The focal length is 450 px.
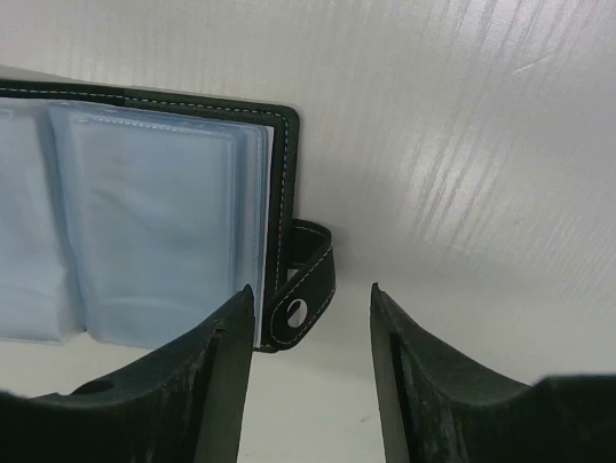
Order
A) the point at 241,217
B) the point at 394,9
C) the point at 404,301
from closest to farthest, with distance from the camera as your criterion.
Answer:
the point at 394,9 → the point at 241,217 → the point at 404,301

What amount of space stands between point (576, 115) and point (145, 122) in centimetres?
14.0

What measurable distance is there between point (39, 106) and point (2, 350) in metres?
0.124

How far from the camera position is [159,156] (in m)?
0.151

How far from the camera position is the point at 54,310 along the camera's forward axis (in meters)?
0.183

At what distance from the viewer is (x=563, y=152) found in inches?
5.91

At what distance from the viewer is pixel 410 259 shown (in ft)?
0.569

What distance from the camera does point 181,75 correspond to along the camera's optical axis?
0.490ft

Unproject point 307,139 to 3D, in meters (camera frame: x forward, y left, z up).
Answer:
(0.155, 0.000, 0.032)

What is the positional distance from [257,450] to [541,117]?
0.202 meters

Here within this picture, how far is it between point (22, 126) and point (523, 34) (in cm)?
16.2

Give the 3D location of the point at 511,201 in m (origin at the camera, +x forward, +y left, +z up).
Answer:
(0.159, -0.074, 0.011)

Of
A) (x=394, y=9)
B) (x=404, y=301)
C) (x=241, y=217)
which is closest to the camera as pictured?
(x=394, y=9)

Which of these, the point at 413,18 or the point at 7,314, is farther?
the point at 7,314

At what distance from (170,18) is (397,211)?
0.098m

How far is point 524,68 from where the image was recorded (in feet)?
0.457

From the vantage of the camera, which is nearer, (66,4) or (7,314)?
(66,4)

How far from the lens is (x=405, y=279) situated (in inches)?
6.98

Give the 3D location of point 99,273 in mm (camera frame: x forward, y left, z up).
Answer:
(174, 79, -16)

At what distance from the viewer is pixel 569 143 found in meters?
0.149

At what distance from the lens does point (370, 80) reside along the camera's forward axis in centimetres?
14.5

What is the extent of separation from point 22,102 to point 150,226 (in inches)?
2.20

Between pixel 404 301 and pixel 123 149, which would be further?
pixel 404 301
